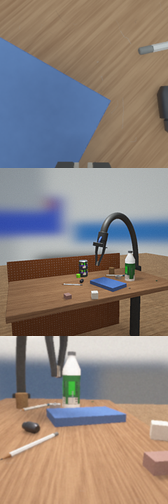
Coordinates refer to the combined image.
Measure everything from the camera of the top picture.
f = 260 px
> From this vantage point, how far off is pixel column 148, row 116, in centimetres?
About 25.4 cm
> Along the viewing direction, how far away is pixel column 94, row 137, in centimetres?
About 24.5 cm
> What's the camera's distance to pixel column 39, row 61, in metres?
About 0.218 m
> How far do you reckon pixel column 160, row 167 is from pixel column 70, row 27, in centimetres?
About 15.7 cm
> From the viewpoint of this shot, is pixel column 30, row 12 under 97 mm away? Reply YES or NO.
NO
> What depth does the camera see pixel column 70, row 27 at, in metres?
About 0.247 m
